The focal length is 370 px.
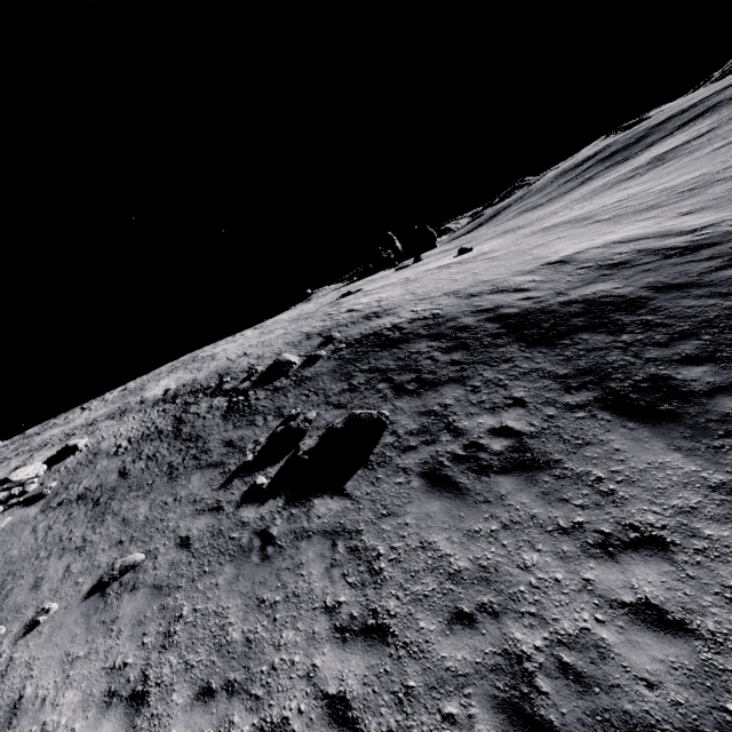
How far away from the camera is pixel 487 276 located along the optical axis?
1947 centimetres

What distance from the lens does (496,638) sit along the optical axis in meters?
4.86

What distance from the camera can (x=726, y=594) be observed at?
4.32 meters

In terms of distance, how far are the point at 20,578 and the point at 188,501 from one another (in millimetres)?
4633

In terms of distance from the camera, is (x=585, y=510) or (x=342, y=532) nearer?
(x=585, y=510)

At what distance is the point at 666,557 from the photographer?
490 centimetres

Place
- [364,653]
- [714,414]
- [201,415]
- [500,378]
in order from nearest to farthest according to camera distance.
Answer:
[364,653]
[714,414]
[500,378]
[201,415]

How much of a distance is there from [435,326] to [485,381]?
18.0ft

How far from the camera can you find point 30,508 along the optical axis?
522 inches

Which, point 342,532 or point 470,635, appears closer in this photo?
point 470,635

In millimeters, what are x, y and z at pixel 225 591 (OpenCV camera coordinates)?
(-2811, 4532, 7344)

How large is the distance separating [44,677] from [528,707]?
866 centimetres

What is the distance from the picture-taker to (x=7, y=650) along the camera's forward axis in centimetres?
782

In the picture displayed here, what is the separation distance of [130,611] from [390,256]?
1601 inches

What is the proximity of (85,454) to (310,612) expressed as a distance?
1521 cm

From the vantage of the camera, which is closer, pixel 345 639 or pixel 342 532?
pixel 345 639

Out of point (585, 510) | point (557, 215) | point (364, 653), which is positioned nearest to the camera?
point (364, 653)

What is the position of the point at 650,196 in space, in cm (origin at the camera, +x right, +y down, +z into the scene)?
(1809, -1081, 2330)

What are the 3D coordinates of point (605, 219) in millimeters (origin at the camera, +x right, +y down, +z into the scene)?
(14618, -8966, 22328)

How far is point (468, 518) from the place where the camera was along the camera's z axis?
672 cm

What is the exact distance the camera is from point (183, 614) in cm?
722

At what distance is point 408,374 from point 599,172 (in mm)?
69653

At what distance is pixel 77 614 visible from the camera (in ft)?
26.6
